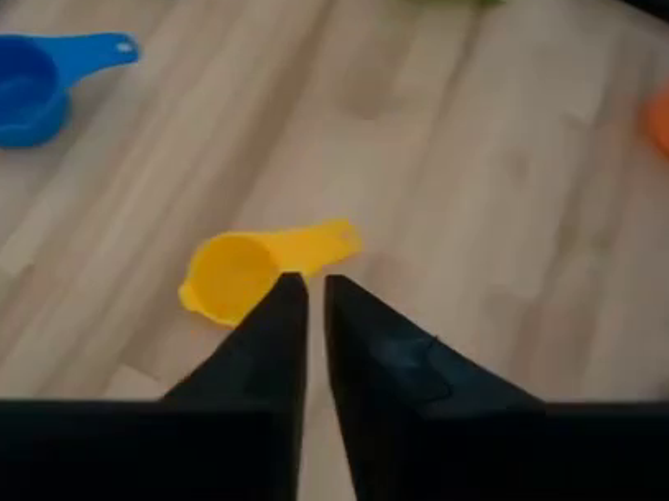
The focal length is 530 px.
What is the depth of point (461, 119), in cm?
47.6
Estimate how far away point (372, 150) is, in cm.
45.5
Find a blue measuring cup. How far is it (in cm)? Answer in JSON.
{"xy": [15, 73], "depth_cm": 42.2}
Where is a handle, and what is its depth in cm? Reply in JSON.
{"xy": [84, 55], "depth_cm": 40.2}
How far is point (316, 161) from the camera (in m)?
0.445
